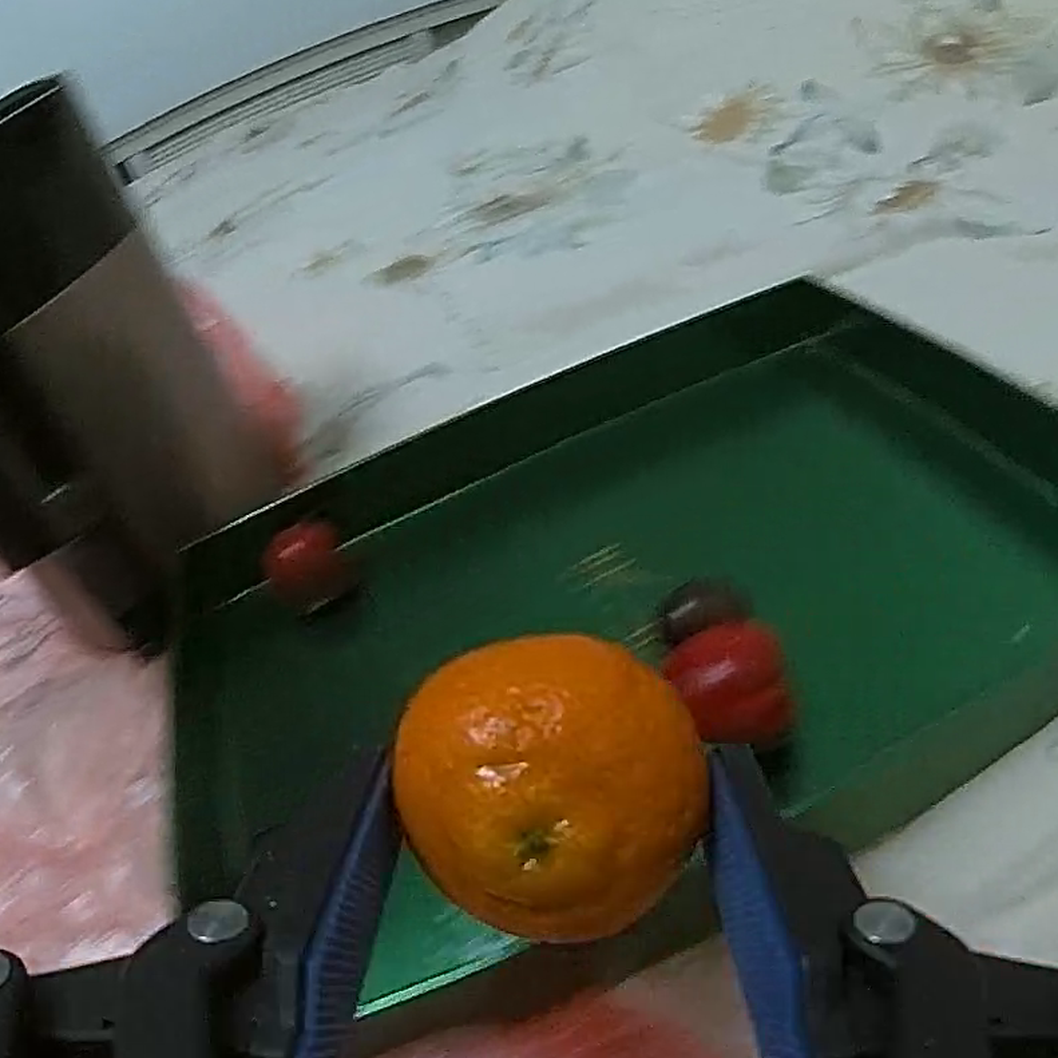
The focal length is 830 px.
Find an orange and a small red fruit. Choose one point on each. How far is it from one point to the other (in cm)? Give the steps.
Orange: pixel (546, 760), depth ≈ 9.7 cm
Small red fruit: pixel (308, 573), depth ≈ 28.8 cm
Offset in the image plane ≈ 8.8 cm
Depth offset = 28.8 - 9.7 = 19.1 cm
Total distance = sqrt(offset in the image plane^2 + depth offset^2) = sqrt(8.8^2 + 19.1^2) = 21.0 cm
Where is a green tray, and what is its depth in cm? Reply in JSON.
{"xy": [955, 561], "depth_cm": 23.7}
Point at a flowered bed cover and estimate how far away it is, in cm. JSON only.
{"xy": [828, 35], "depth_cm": 54.2}
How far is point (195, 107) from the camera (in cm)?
165.8
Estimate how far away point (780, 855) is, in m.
0.09
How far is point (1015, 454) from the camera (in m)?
0.26
